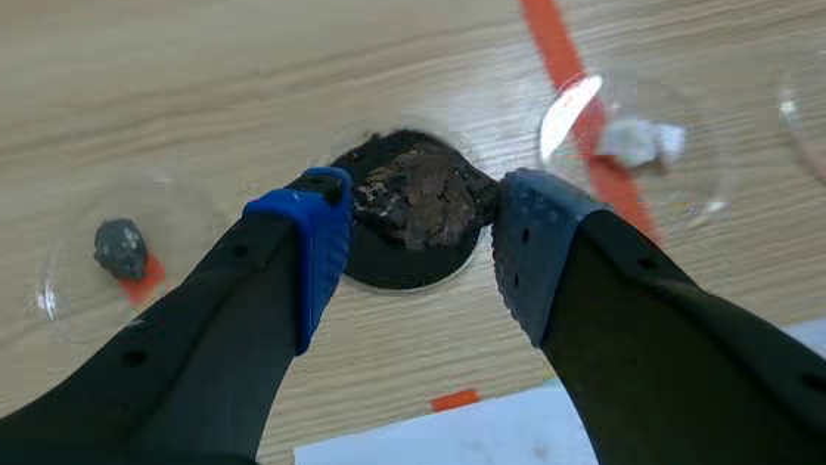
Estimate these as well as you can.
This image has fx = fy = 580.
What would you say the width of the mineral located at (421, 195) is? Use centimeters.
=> 2.6cm
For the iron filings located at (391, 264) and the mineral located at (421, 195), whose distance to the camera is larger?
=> The iron filings
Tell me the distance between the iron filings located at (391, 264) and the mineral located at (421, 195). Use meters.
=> 0.137m
